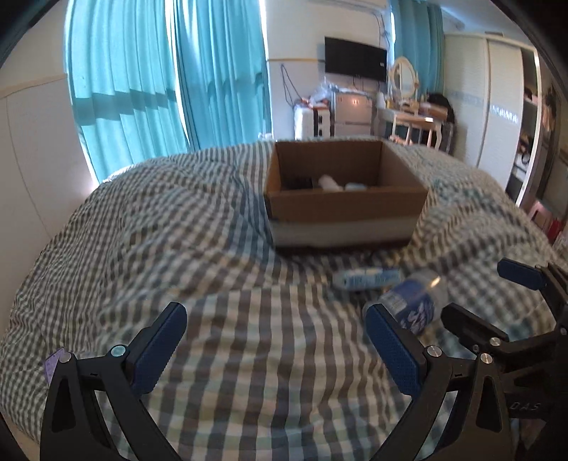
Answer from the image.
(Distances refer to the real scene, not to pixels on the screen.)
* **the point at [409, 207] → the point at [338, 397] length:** 10 inches
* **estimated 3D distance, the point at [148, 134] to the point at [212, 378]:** 63 inches
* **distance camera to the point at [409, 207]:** 10 inches
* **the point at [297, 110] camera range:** 70 inches
